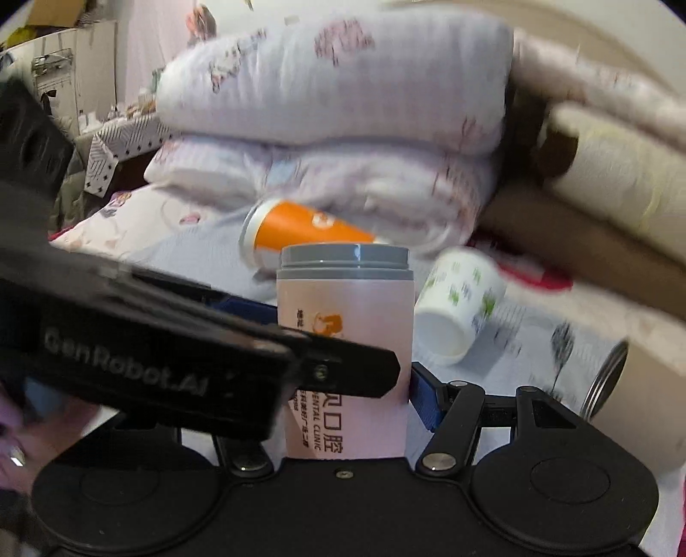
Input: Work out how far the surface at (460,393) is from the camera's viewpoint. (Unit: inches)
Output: Around 3.6in
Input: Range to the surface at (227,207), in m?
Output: Around 0.521m
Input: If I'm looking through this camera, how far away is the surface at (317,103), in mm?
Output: Around 350mm
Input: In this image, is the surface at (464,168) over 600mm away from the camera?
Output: No
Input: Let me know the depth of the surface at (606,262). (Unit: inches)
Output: Around 13.1in
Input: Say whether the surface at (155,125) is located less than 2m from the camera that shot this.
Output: Yes
